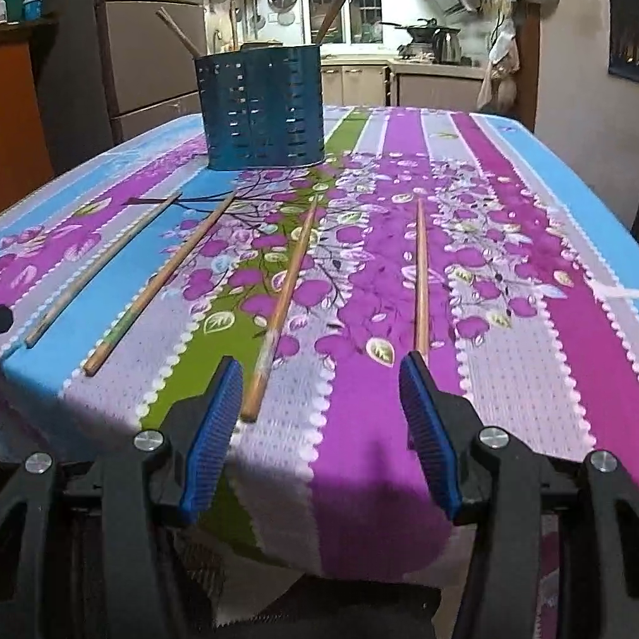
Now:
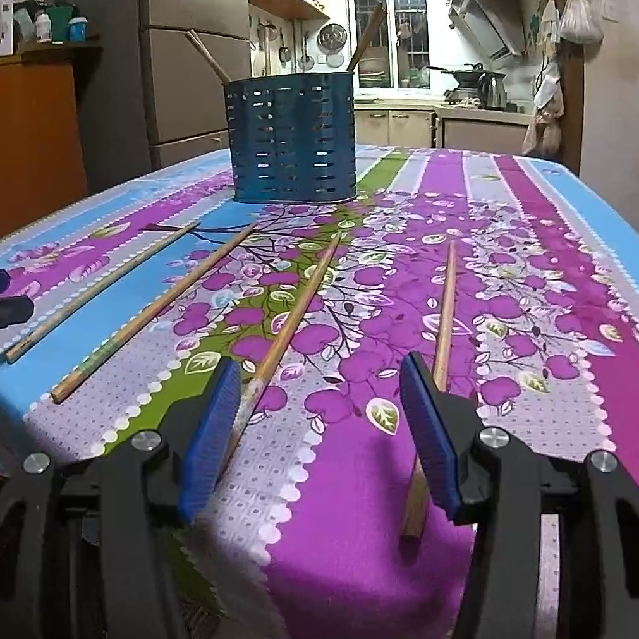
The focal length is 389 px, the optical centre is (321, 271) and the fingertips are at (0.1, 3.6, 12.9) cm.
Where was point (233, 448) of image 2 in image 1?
[262, 390]
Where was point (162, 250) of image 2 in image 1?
[152, 223]
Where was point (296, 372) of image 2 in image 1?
[302, 322]
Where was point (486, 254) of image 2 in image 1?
[451, 210]
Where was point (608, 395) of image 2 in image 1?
[563, 330]
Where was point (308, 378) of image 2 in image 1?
[313, 326]
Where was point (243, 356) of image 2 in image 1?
[253, 312]
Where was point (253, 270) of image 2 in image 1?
[243, 236]
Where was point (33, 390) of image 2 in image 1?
[62, 369]
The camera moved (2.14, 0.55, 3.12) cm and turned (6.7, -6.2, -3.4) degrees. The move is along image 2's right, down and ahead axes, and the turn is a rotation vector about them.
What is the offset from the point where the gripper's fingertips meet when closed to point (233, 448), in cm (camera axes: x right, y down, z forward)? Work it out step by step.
In image 1: (262, 390)
Lens distortion: too large to triangulate
Depth by eye ≈ 13.6 cm
Right of the camera ≈ -3.4 cm
Down from the camera ≈ 6.8 cm
Offset = (right, down, depth) − fingertips = (-3.4, 6.8, 13.6) − (0.1, 3.6, 12.9) = (-3.5, 3.2, 0.7) cm
Is that point where the fingertips would close? no
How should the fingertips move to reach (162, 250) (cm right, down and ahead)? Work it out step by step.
In image 1: (152, 223)
Lens distortion: too large to triangulate
Depth by eye ≈ 32.1 cm
Right of the camera ≈ -13.9 cm
Down from the camera ≈ -1.9 cm
Offset = (right, down, depth) − fingertips = (-13.9, -1.9, 32.1) − (0.1, 3.6, 12.9) = (-14.0, -5.5, 19.2) cm
Is that point where the fingertips would close? no
